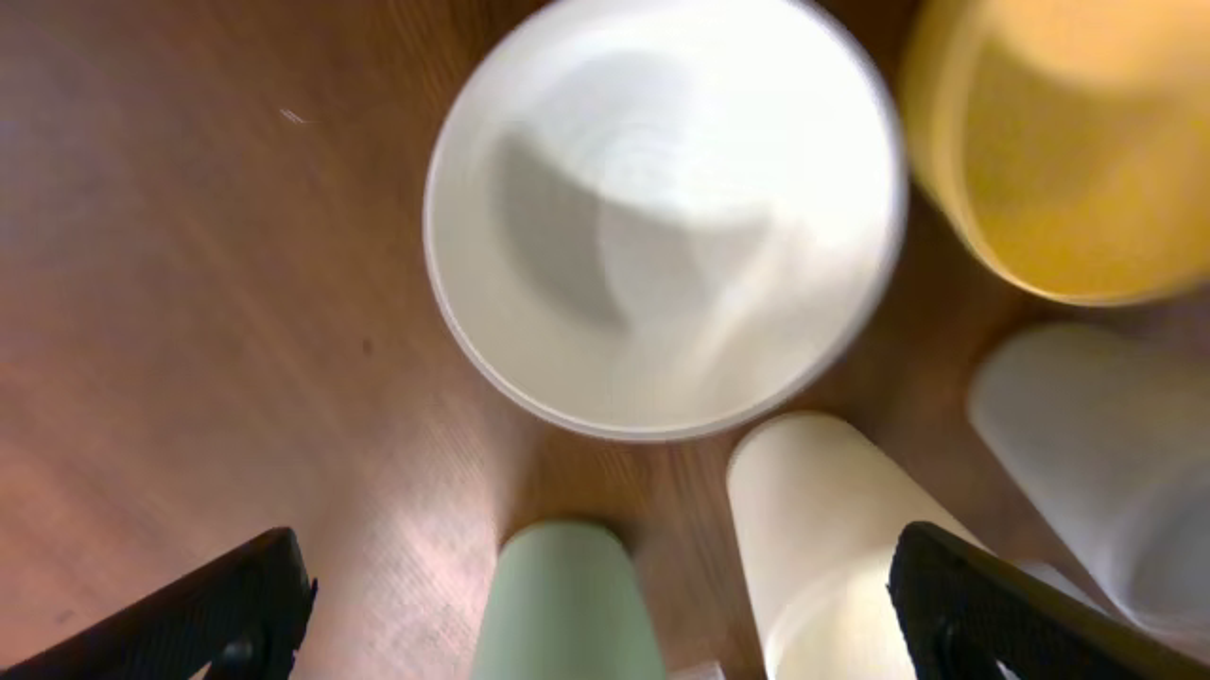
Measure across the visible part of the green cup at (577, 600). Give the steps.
Physical size: about 5.7 cm
Opposite edges: (488, 600), (641, 600)
Size in pixels = 641 - 488 = 153 px
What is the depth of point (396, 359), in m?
0.217
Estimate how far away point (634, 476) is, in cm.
25.0
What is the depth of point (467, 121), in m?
0.163
